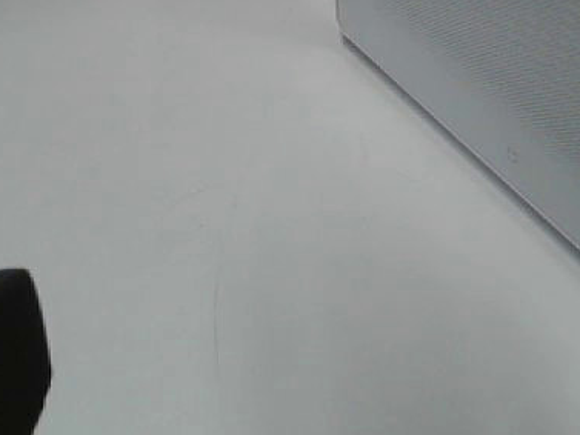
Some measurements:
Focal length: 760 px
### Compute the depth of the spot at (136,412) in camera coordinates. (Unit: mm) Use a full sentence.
The spot at (136,412) is at a depth of 384 mm.

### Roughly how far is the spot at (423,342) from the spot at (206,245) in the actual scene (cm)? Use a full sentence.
Between the spot at (423,342) and the spot at (206,245), the distance is 13.4 cm.

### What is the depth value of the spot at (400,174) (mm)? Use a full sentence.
The z-distance from the camera to the spot at (400,174) is 453 mm.

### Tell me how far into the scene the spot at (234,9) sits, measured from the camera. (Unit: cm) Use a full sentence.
The camera sees the spot at (234,9) at a depth of 56.3 cm.

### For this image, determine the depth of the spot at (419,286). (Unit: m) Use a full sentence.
From the viewpoint of this photo, the spot at (419,286) is 0.407 m away.

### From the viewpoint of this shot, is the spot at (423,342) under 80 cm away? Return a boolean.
true

